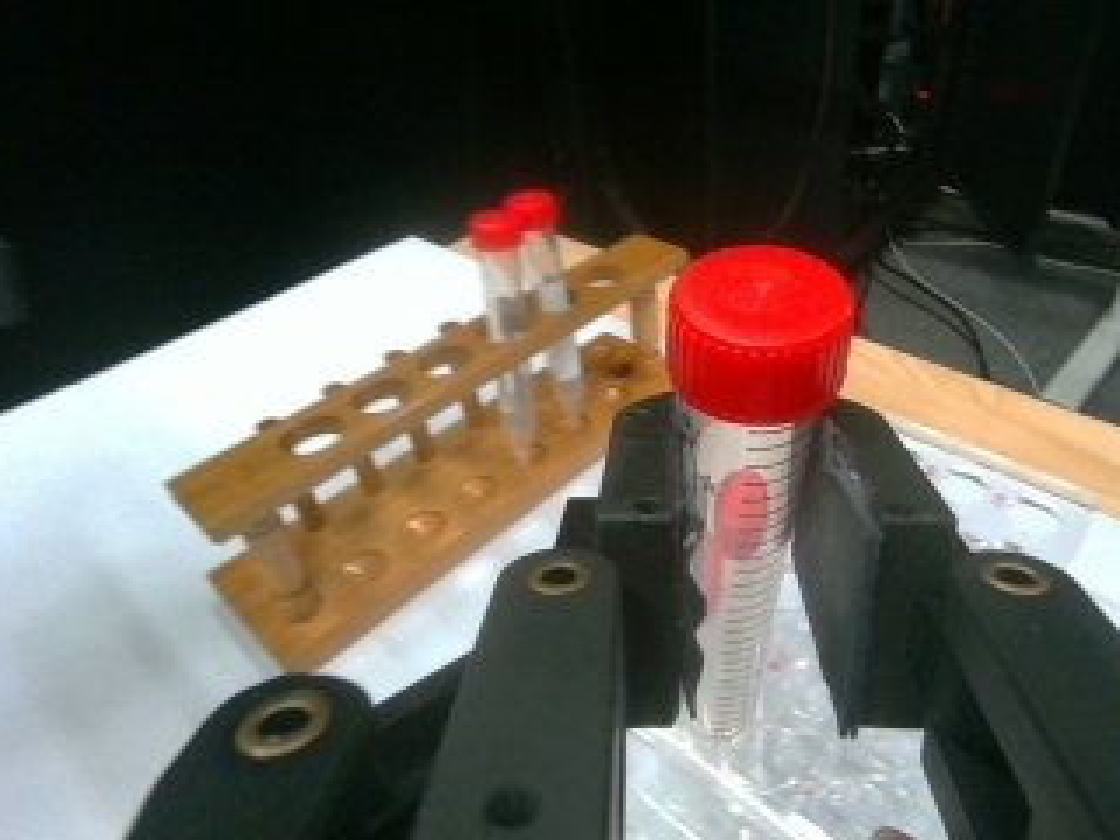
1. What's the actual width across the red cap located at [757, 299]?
1.6 centimeters
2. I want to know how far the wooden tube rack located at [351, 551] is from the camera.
32.2 centimeters
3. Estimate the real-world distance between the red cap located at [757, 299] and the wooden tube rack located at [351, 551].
29.6 centimeters
